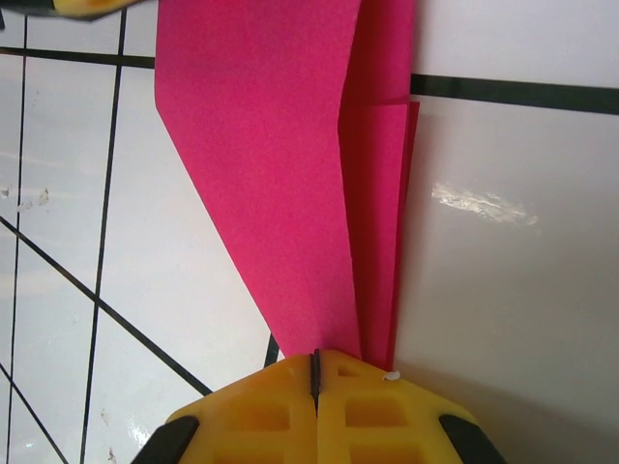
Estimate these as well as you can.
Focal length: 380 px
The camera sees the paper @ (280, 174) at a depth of 0.094 metres.
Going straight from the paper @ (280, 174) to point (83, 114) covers 0.121 metres.
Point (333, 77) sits 0.081 metres from the camera.
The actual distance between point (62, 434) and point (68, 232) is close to 0.108 metres.
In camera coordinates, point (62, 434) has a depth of 0.198 metres.
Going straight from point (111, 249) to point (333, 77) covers 0.121 metres.
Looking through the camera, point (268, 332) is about 0.107 metres away.
